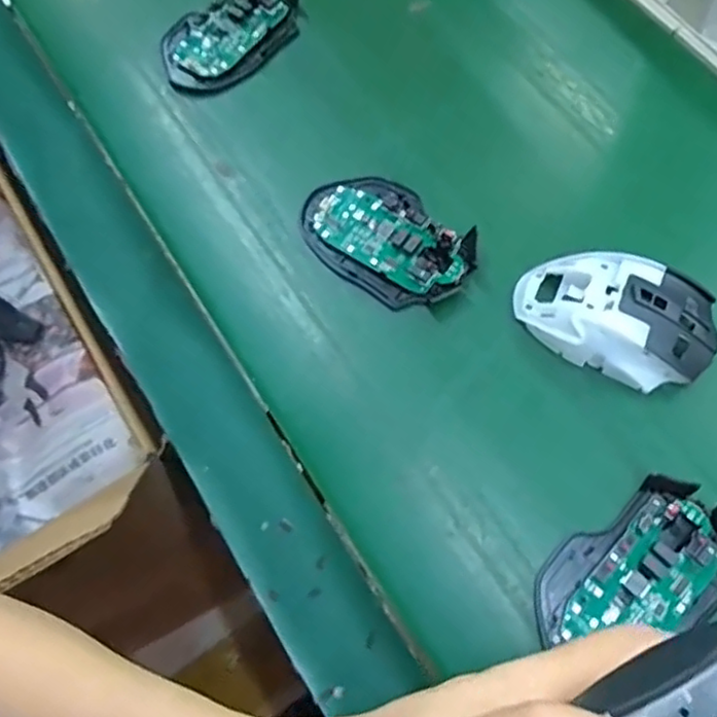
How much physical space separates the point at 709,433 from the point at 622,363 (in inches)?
2.62

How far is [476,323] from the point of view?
1.294 feet

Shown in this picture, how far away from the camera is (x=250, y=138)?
0.467 meters

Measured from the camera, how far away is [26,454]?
63.4cm

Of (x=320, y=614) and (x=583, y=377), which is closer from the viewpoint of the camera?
(x=320, y=614)

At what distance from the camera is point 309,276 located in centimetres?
41.9

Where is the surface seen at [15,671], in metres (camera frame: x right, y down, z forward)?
(-0.107, 0.099, 0.220)

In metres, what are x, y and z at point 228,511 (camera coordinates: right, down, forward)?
(-0.068, 0.082, 0.362)

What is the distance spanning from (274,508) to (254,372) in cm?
8.4

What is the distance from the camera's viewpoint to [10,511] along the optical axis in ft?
1.929

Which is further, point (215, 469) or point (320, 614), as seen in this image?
point (215, 469)

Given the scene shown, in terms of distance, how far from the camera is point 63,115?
487 millimetres

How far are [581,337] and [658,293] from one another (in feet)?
0.162

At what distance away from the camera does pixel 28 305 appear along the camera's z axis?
68.5 cm

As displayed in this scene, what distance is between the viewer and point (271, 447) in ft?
1.246

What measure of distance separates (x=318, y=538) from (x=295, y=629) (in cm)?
4.6

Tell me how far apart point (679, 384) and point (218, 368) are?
0.270m

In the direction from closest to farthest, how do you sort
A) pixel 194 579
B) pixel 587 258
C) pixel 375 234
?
pixel 587 258, pixel 375 234, pixel 194 579

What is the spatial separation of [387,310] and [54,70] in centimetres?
31.7

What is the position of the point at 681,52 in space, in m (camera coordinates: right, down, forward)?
(0.241, -0.228, 0.482)

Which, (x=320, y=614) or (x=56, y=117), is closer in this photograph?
(x=320, y=614)

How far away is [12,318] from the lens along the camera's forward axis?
67.2cm

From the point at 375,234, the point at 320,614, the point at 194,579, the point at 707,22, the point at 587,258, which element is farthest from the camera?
the point at 194,579
